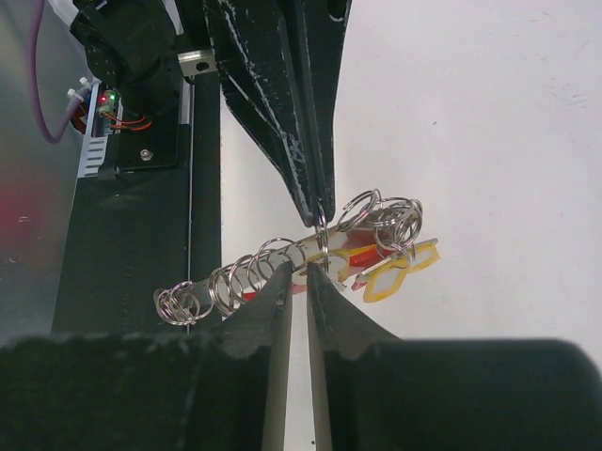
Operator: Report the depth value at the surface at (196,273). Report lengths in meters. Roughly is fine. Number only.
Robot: 0.38
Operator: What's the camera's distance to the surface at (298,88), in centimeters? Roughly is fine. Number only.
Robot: 13
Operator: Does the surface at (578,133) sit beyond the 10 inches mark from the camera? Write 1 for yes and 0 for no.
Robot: 1
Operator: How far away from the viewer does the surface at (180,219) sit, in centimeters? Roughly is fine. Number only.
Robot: 40
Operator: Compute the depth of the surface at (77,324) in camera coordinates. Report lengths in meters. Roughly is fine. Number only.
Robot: 0.35
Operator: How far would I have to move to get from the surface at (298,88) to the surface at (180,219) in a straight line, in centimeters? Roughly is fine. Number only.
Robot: 30
